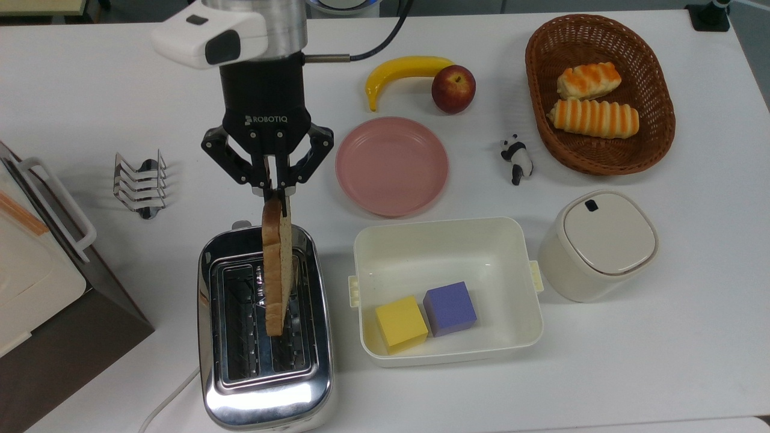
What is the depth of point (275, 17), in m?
0.43
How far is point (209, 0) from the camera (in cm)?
43.1
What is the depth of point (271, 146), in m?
0.53
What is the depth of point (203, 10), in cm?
43.1
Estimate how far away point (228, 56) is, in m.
0.42
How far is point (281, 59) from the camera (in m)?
0.50
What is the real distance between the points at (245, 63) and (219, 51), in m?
0.05
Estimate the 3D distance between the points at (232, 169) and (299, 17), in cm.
16.8
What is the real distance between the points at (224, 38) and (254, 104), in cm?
7.2
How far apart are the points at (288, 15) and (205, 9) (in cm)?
6.6
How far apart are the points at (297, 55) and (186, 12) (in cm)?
10.1
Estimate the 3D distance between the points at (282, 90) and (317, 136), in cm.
7.0
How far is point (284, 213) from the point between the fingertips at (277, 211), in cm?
1.4
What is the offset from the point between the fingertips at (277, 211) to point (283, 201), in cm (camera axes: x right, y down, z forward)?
1.0, -1.1, -2.0
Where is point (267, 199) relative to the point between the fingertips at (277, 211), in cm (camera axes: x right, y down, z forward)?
-0.6, -1.3, -2.3
